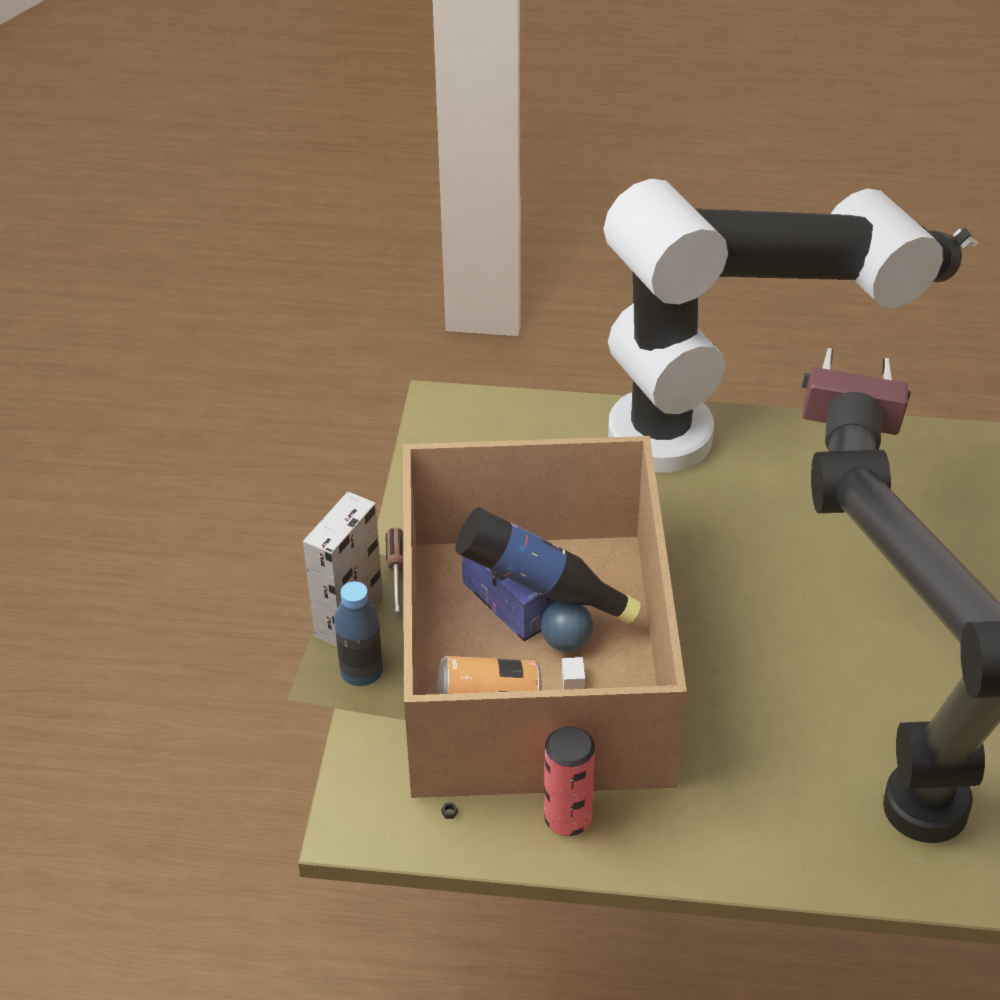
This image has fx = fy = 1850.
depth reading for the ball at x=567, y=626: 2.18 m.
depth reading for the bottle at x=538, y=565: 2.14 m.
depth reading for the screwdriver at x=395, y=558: 2.31 m.
